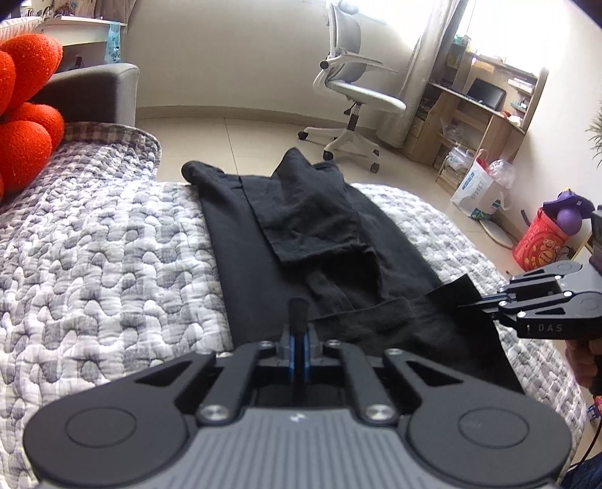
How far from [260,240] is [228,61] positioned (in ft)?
6.509

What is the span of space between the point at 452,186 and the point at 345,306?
6.483 feet

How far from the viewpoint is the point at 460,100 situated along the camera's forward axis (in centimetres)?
181.3

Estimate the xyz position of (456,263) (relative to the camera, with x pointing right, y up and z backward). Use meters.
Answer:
(0.212, 0.002, -0.331)

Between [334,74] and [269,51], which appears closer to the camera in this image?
[334,74]

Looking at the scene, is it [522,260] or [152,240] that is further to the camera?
[522,260]

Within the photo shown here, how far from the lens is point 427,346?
200 mm

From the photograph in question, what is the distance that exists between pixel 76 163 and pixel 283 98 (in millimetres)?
1939

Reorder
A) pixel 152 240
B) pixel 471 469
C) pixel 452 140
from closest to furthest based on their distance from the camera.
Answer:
pixel 471 469 < pixel 152 240 < pixel 452 140

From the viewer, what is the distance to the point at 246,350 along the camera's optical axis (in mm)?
98

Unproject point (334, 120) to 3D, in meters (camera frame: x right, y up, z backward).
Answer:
(0.314, 1.214, -2.133)

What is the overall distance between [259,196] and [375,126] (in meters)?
2.335

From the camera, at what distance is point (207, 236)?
0.847ft

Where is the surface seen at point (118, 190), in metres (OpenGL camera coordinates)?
(-0.216, 0.091, -0.283)

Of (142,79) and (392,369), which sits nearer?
(392,369)

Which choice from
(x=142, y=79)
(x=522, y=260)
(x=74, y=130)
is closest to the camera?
(x=74, y=130)

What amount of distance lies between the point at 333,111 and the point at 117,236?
2281 millimetres

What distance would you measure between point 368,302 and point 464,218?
5.571ft

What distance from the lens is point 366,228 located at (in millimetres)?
303

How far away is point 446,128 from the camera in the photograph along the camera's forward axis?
1894 mm

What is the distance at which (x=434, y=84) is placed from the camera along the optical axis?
5.594ft

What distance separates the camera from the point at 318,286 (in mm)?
232

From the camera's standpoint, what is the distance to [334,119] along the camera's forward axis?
6.967 ft
